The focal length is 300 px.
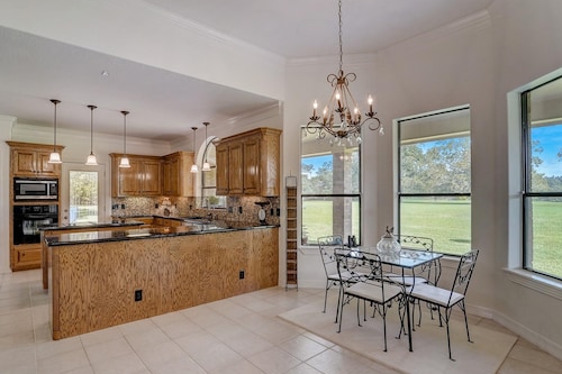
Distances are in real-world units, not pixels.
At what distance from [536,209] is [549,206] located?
16cm

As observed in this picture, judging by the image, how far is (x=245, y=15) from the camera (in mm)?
3470

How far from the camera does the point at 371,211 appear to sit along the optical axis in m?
4.64

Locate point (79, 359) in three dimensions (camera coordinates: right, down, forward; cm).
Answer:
(-178, 153, 247)

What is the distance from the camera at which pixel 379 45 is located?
4481mm

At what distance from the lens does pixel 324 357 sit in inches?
107

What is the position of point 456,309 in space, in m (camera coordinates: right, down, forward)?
(2.15, 1.52, 3.96)

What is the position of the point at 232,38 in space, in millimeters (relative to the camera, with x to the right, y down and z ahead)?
(-660, -1924, 3962)

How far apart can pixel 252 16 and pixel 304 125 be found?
1753 millimetres

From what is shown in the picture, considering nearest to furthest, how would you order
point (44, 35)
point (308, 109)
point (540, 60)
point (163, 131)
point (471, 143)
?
1. point (44, 35)
2. point (540, 60)
3. point (471, 143)
4. point (308, 109)
5. point (163, 131)

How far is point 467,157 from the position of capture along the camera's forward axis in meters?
4.00

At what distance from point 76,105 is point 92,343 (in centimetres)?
377

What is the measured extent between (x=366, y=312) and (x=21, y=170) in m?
6.54

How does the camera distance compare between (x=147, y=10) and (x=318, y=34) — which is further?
(x=318, y=34)

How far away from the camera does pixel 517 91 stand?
3.49m

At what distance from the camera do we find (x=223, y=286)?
4163mm

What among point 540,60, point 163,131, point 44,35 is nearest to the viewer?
point 44,35

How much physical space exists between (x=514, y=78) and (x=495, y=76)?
0.25 meters

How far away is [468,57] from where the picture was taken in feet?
12.9

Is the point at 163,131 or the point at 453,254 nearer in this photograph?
the point at 453,254

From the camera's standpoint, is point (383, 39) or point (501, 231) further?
point (383, 39)

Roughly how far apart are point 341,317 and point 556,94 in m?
2.99

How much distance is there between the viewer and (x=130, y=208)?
24.3 ft
